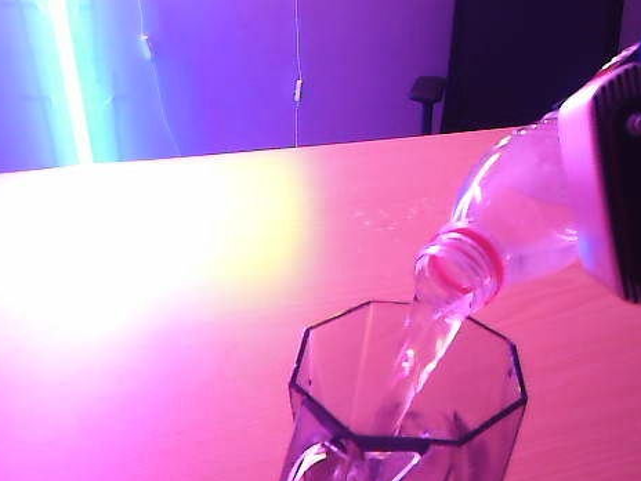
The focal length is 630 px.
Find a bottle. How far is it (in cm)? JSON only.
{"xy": [510, 235], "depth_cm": 24.0}
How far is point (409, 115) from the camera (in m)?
2.009
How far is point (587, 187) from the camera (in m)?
0.208
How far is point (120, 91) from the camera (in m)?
1.699
